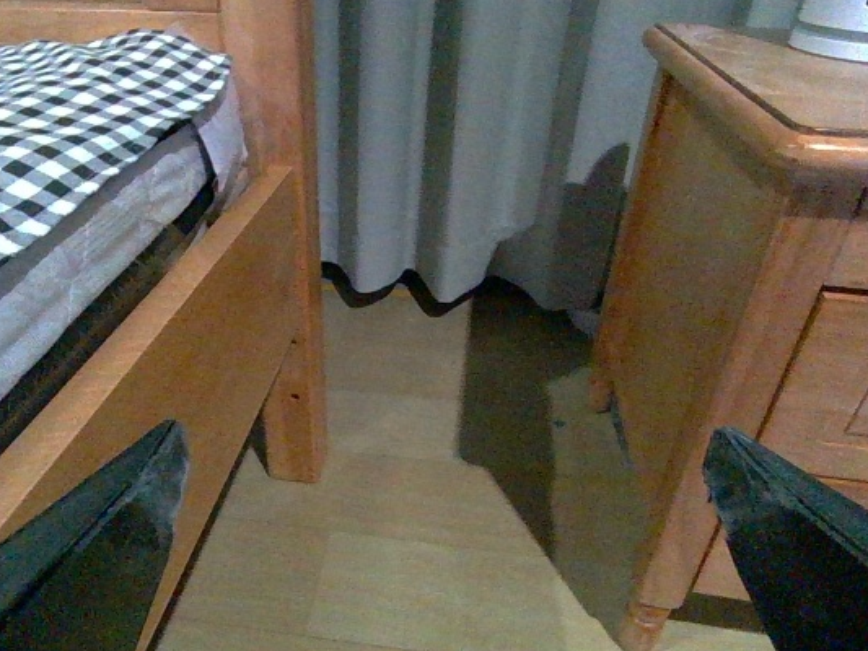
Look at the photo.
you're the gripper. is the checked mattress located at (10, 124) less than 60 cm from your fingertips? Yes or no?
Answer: yes
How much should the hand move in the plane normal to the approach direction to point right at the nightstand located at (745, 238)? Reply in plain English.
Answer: To line the gripper up with the nightstand located at (745, 238) in its own frame, it should move 22.3 cm to the right and 9.7 cm down.
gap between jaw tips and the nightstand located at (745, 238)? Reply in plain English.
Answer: The gap from the gripper tips to the nightstand located at (745, 238) is around 39.0 cm.
